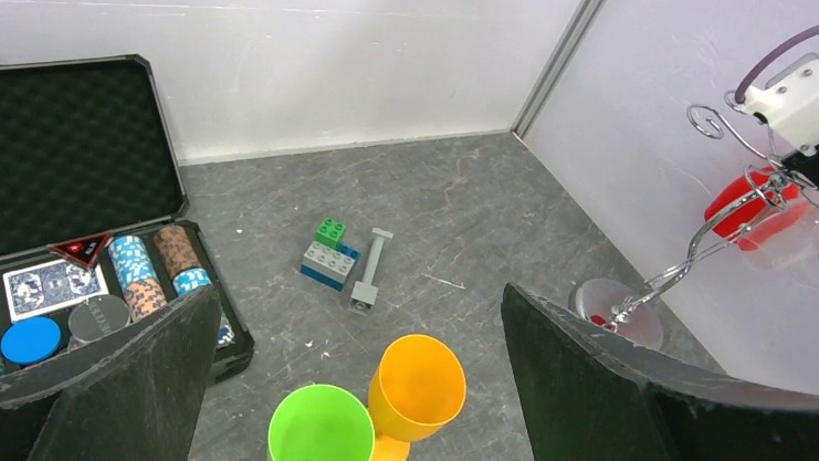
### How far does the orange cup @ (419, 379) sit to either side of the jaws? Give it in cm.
5.2 to the right

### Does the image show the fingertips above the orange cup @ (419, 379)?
Yes

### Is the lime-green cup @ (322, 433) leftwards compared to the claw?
Yes

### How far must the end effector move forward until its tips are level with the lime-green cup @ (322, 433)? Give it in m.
0.058

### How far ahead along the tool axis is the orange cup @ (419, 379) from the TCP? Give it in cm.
11.3

